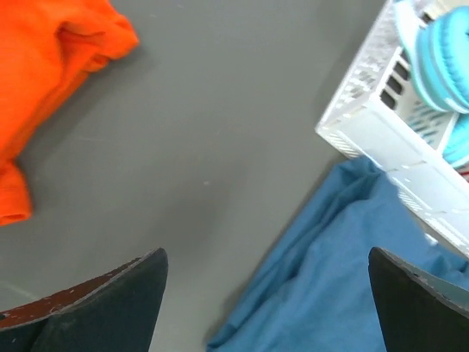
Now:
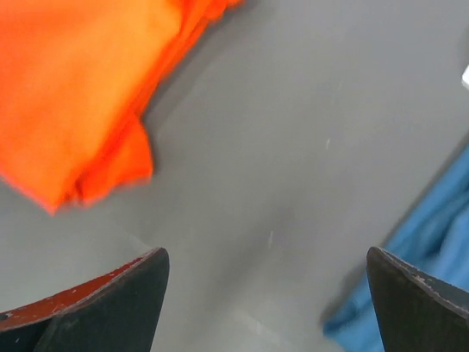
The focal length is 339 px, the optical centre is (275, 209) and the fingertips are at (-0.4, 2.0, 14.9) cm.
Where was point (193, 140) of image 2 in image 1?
[74, 182]
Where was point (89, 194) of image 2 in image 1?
out of view
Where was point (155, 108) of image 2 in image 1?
[31, 152]
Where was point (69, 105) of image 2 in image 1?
out of view
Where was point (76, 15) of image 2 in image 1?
out of view
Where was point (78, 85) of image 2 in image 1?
out of view
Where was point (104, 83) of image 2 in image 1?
out of view
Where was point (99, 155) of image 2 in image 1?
out of view
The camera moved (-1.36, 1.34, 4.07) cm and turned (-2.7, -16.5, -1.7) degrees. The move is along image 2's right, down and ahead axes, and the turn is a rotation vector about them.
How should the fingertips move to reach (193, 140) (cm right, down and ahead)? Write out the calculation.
Same point in image 1: (74, 182)
Lens distortion: small
Without the rotation = (74, 182) rotated by (2.7, 16.5, 1.7) degrees = (190, 166)
Parallax in y = 166 − 140 = 26 px
Pixels from centre = 166 − 209 = -43 px
Depth = (focal length × move down − pixels from centre × move ahead) ÷ parallax = (339 × 1.34 − (-43) × 4.07) ÷ 26 = (454.26 − (-175.01)) ÷ 26 = 629.27 ÷ 26 = 24.2 cm
Right of the camera = (x − centre x) × depth ÷ focal length = (193 − 275) × 24.2 ÷ 339 = -5.9 cm
Down from the camera = (y − centre y) × depth ÷ focal length = (140 − 209) × 24.2 ÷ 339 = -4.9 cm
From the fingertips = (right, down, depth) − fingertips = (-5.9, -4.9, 24.2) − (-0.4, 2.0, 14.9) = (-5.5, -6.9, 9.3) cm
Between the fingers? no
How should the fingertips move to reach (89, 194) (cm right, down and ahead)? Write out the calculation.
Same point in image 1: out of view, so can't triangulate
Estimated depth ≈ 22.4 cm
Right of the camera ≈ -12.5 cm
Down from the camera ≈ -1.0 cm
From the fingertips = (right, down, depth) − fingertips = (-12.5, -1.0, 22.4) − (-0.4, 2.0, 14.9) = (-12.1, -3.0, 7.5) cm
Between the fingers? no
